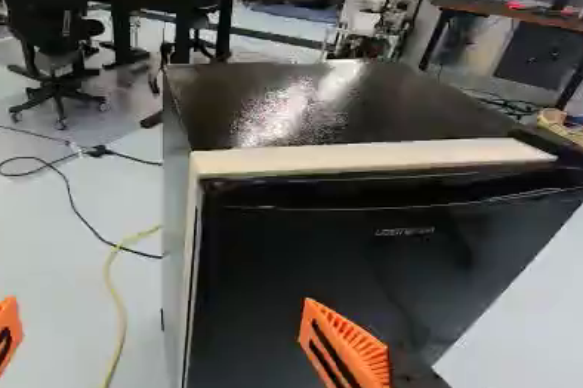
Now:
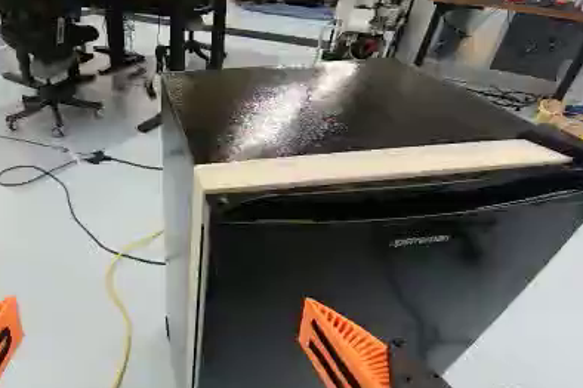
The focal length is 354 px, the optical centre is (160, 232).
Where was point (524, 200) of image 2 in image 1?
[510, 196]
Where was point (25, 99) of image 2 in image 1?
[29, 91]
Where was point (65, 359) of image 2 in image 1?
[61, 346]
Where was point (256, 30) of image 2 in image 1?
[262, 30]
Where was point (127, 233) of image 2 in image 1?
[126, 226]
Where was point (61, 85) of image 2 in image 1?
[65, 78]
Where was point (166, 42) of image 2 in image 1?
[171, 39]
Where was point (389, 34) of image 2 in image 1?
[394, 39]
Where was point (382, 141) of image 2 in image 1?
[374, 135]
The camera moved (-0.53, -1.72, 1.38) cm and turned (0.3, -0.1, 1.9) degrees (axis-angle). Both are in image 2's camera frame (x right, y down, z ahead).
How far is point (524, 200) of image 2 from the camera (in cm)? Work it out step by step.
Same point in image 1: (510, 196)
Lens distortion: too large to triangulate
Depth by eye ≈ 37.2 cm
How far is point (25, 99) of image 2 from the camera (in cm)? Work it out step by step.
Same point in image 1: (29, 91)
Lens distortion: small
Without the rotation = (29, 91) rotated by (-0.3, 0.1, -1.9) degrees = (25, 98)
Shift in y = 98 − 99 = -1 px, too small to triangulate
Depth by eye ≈ 254.1 cm
